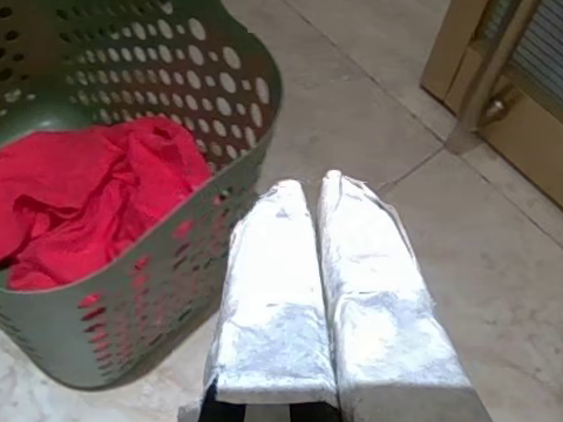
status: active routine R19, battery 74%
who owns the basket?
Can't tell who owns it from the photo.
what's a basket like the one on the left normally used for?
It's normally used for holding or carrying laundry.
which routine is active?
R19
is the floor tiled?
Yes, it's tiled.
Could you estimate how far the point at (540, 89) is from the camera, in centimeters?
around 80.7 centimeters
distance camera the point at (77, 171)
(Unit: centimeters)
around 75.0 centimeters
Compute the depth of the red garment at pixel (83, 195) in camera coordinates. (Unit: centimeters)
around 71.8 centimeters
